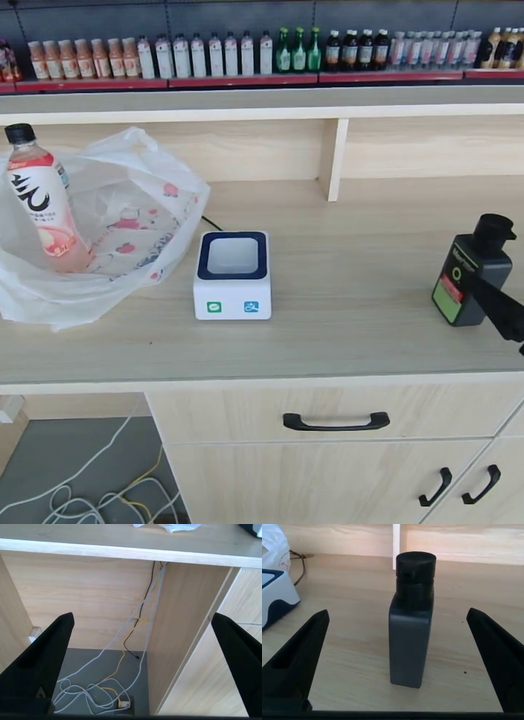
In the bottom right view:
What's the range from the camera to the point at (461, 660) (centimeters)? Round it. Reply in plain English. Looks like 24 centimetres.
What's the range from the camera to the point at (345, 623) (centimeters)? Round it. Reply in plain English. Looks like 31 centimetres.
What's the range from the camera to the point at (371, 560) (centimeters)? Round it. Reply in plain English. Looks like 56 centimetres.
